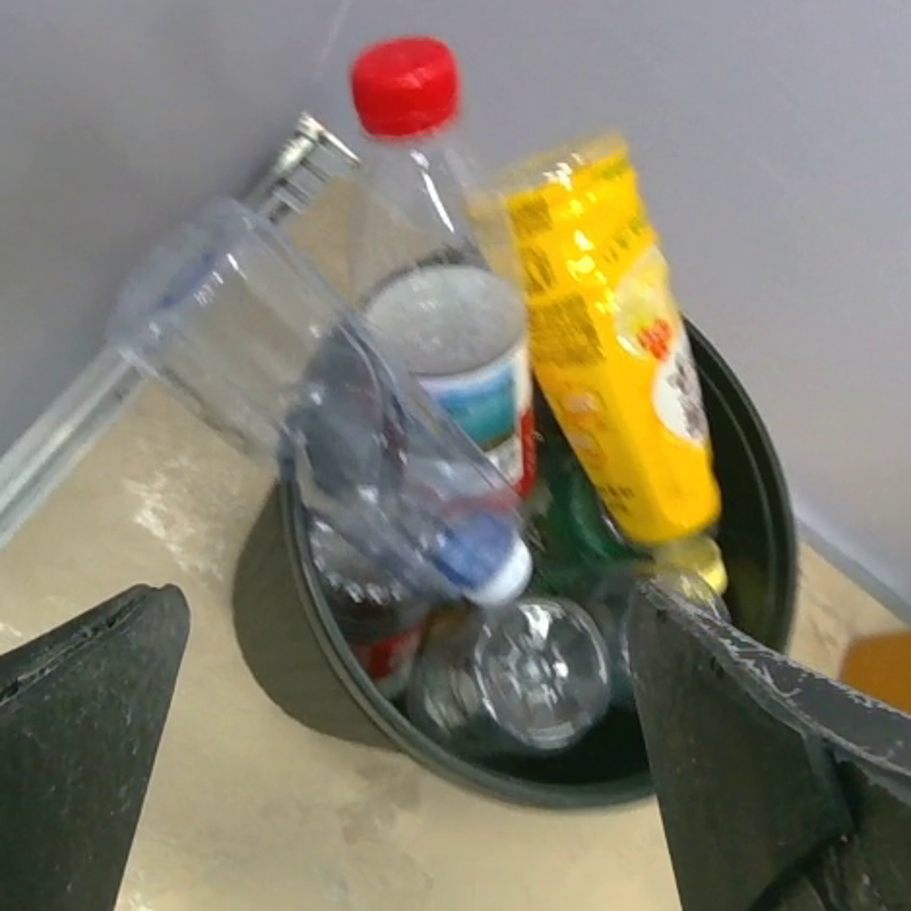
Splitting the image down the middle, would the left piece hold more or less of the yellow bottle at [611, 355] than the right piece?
less
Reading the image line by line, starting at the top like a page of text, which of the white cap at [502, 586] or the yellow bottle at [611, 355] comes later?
the white cap
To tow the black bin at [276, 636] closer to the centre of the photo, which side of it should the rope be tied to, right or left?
right
